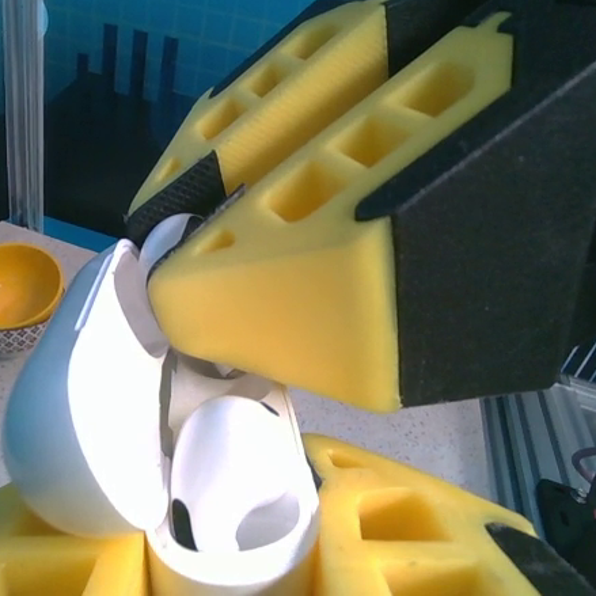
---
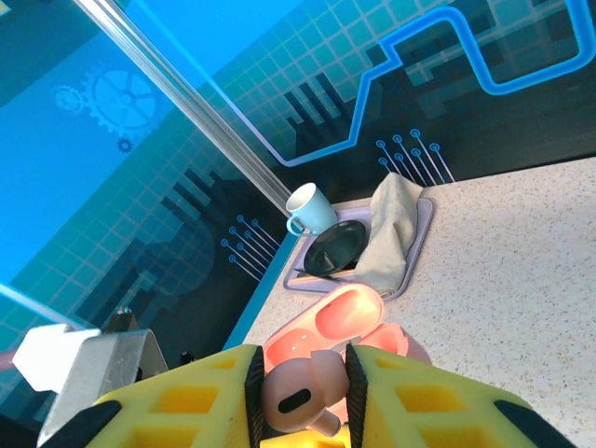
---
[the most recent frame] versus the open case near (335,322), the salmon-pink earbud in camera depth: closer
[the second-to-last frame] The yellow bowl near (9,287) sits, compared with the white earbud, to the left in the photo.
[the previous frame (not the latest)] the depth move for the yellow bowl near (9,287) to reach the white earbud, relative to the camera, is closer
